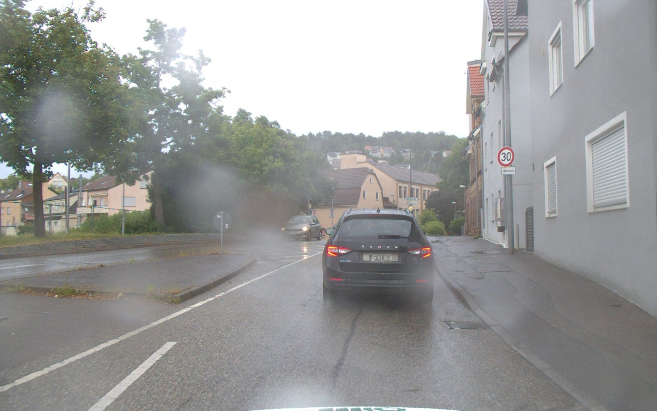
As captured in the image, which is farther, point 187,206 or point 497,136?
point 187,206

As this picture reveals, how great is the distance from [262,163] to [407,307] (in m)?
27.0

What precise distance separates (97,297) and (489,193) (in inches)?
847

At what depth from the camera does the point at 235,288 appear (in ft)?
33.1

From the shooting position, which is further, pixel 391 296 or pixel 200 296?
pixel 200 296

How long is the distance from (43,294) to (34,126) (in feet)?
35.0

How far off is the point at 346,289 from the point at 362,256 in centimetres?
51

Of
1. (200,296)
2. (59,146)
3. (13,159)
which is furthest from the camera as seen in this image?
(59,146)

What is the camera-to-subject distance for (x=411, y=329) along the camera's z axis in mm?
7435

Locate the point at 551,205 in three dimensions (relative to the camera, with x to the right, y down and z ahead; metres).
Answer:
(5.55, 0.07, 14.06)

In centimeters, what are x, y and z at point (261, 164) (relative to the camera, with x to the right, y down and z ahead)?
(-445, -218, 3379)

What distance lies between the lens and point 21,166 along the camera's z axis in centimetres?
1811

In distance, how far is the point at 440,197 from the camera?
74734mm

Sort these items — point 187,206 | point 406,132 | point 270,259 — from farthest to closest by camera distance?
point 406,132 > point 187,206 > point 270,259

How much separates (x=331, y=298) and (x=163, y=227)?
2256cm

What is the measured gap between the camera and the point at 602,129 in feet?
31.2

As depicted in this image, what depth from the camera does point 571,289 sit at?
8.97 metres

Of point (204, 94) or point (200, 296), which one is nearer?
point (200, 296)

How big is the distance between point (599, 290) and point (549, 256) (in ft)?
18.4

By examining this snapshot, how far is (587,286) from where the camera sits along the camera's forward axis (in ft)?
30.2

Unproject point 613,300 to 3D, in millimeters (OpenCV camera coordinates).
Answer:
(4106, 1368, 8107)

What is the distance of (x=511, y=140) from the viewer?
20264mm

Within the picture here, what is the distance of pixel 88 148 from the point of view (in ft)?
61.7
